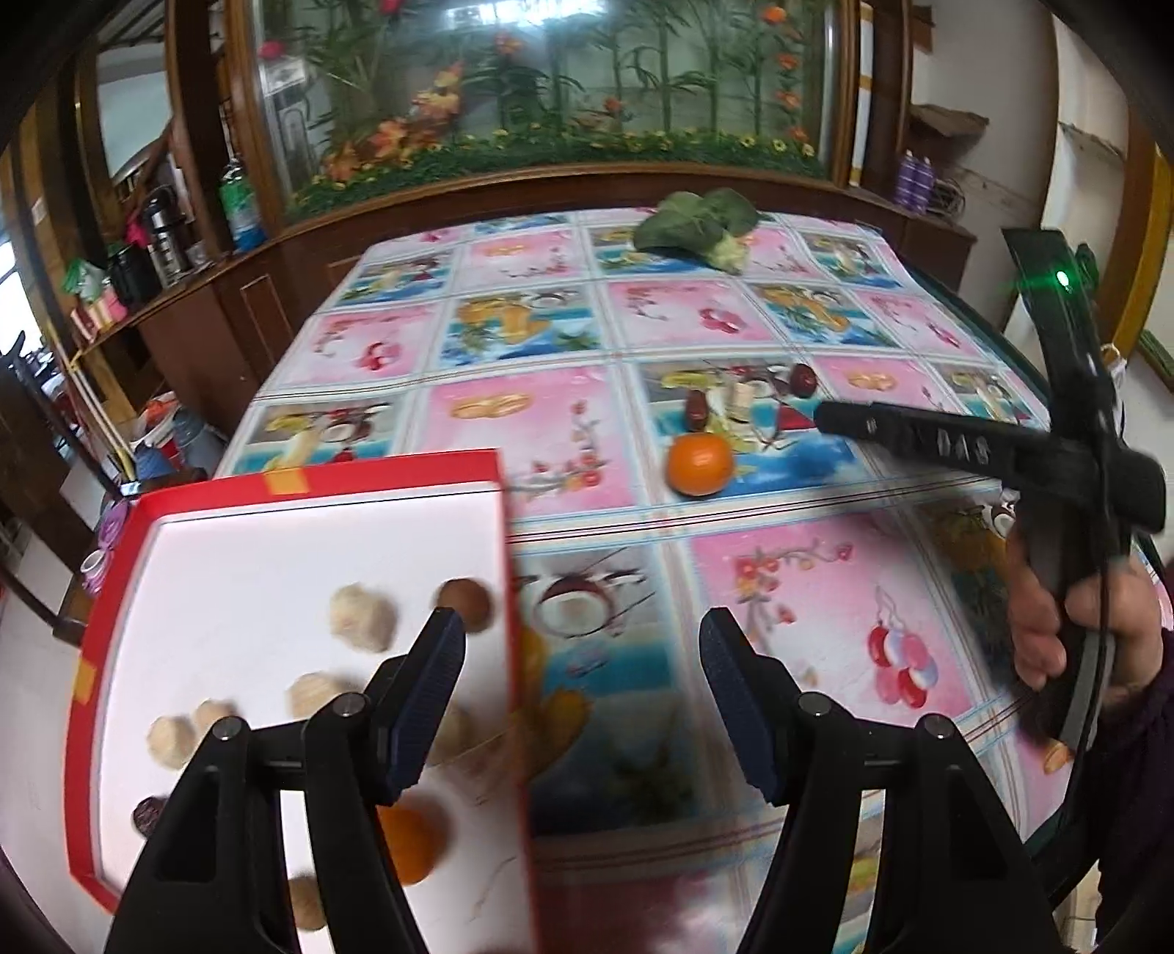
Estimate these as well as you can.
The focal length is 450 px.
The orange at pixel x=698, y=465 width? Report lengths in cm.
approx. 3.4 cm
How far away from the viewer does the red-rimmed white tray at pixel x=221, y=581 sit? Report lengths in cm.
approx. 18.6 cm
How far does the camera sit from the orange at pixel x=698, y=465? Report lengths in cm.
approx. 20.8 cm
